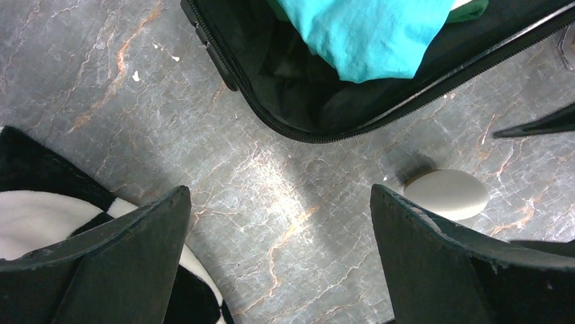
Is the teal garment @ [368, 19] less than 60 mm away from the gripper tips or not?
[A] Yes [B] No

B

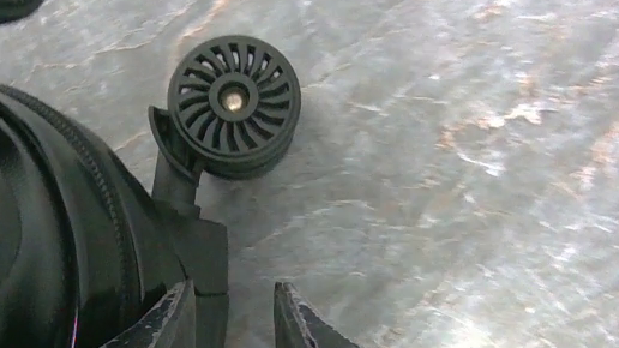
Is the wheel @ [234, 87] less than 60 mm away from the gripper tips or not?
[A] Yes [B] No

B

